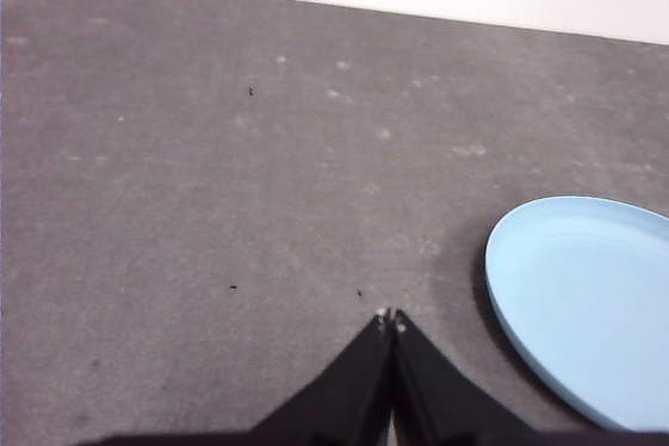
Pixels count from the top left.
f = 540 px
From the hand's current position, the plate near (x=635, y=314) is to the right.
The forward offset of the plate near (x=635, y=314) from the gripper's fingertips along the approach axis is 19.6 cm.
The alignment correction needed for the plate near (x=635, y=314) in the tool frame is 15.3 cm right and 10.5 cm down.
